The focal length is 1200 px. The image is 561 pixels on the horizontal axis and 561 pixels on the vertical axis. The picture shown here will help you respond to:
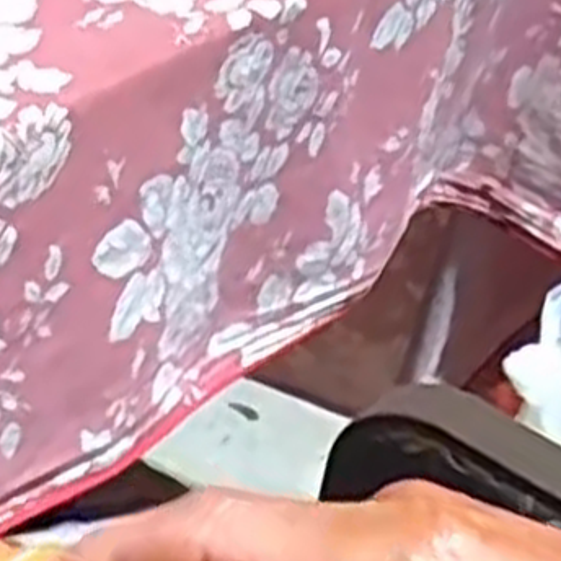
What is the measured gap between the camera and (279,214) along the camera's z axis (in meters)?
0.637

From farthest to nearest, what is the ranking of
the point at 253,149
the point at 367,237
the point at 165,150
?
1. the point at 367,237
2. the point at 253,149
3. the point at 165,150

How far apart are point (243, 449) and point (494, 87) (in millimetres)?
709

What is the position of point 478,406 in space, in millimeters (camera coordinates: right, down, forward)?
(88, 56, 544)

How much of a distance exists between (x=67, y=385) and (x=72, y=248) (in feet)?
0.245

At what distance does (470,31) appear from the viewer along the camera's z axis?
74.3 centimetres

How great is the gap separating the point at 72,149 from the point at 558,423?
0.999 feet

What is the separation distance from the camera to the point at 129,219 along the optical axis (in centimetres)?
52.4

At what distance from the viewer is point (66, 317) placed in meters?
0.517

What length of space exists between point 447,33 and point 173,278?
237 millimetres

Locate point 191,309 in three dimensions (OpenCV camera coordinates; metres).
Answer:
(-0.045, 0.014, 0.606)

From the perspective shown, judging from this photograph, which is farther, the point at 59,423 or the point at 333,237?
the point at 333,237

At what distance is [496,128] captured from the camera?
84.5 cm

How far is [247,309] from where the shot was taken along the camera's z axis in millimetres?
661

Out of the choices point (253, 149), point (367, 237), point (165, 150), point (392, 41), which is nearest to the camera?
point (165, 150)

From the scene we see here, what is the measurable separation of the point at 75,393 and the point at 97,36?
0.162m

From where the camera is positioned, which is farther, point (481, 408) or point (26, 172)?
point (481, 408)

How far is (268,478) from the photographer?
1432mm

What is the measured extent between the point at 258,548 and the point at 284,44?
0.356 metres

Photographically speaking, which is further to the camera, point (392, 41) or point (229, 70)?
point (392, 41)

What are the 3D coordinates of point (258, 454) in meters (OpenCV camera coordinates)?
(-0.026, 0.202, 1.427)

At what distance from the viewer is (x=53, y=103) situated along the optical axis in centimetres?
46.1

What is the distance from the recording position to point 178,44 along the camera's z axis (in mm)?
506
